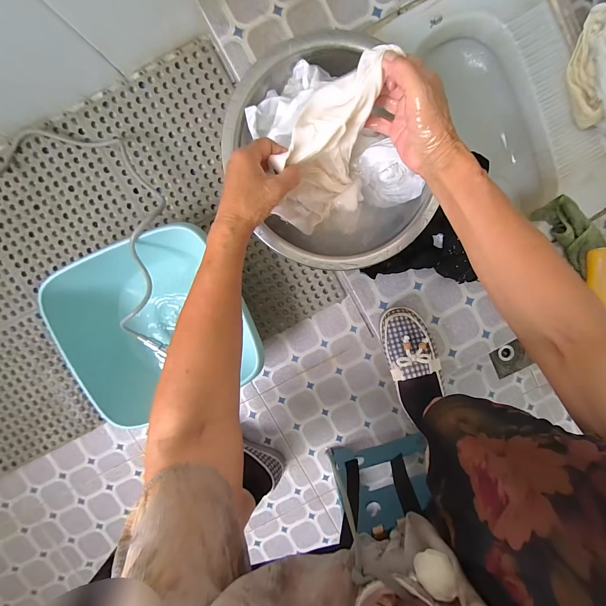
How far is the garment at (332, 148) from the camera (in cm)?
37.0
